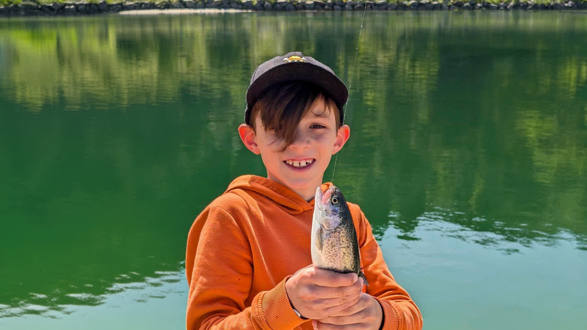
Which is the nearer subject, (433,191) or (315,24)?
(433,191)

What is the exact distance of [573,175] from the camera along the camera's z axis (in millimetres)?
6676

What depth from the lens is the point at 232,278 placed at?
1.49 metres

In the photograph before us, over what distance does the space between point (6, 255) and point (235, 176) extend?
2427 mm

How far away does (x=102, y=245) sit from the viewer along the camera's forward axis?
486 centimetres

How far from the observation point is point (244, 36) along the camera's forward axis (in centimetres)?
2316

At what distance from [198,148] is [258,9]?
114 ft

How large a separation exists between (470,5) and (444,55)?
89.2 feet

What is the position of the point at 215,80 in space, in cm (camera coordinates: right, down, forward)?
(-157, -172, 1288)

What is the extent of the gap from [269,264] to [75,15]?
39.5 metres

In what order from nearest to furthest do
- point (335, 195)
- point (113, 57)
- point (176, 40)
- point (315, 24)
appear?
point (335, 195) < point (113, 57) < point (176, 40) < point (315, 24)

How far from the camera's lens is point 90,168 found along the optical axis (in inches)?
272

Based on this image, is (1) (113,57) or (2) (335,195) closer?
(2) (335,195)

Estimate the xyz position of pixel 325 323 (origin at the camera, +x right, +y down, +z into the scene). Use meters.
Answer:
(0.07, 0.35, 1.41)

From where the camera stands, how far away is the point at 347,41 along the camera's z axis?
20703mm

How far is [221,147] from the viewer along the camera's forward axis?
25.1 ft

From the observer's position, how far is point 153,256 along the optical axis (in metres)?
4.62

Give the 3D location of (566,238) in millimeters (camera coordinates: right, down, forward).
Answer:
(2143, 577, 5000)

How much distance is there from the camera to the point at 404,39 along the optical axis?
21.4 m

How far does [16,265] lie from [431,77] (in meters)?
10.1

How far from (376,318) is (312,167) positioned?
424 mm

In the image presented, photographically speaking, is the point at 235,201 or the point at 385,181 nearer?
the point at 235,201

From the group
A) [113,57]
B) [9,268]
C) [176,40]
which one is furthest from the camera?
[176,40]
